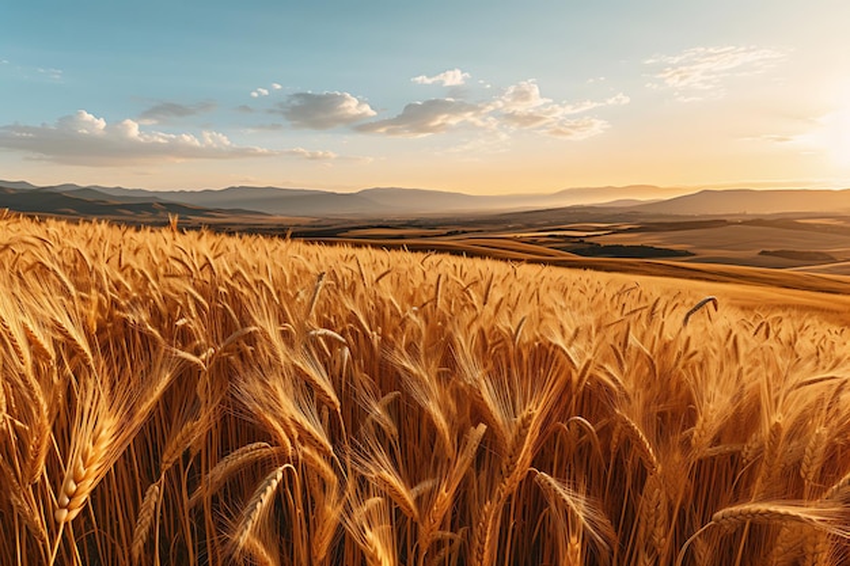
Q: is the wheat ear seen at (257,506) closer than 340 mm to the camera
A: Nope.
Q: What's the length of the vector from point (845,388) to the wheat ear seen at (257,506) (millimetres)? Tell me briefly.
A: 612 mm
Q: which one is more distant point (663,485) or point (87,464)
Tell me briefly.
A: Point (663,485), it's more distant.
